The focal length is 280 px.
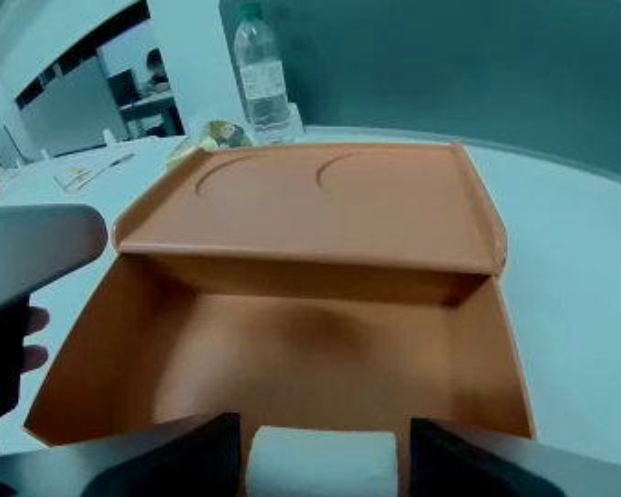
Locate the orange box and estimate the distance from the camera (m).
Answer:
(279,356), 0.173 m

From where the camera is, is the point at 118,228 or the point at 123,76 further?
the point at 123,76

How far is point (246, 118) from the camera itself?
0.530 metres

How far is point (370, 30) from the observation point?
352 mm

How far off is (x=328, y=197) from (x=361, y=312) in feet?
0.274

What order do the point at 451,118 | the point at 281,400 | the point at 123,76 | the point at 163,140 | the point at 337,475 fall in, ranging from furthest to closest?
the point at 123,76 → the point at 163,140 → the point at 451,118 → the point at 281,400 → the point at 337,475

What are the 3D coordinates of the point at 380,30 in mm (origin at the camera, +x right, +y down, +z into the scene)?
(96, -315, 348)

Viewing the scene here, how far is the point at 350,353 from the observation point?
0.168m

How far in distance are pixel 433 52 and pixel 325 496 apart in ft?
1.586

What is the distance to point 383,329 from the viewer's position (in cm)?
17.8

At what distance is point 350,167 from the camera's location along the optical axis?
0.724ft

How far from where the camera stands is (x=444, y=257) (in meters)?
0.135

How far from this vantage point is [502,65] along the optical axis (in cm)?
30.7

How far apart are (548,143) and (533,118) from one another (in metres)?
0.048

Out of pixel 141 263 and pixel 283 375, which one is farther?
pixel 141 263

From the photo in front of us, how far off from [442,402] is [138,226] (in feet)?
0.788

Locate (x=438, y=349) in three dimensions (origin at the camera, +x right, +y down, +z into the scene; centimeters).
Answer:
(8.3, 6.3, 16.1)

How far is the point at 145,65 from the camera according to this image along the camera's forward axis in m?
2.203
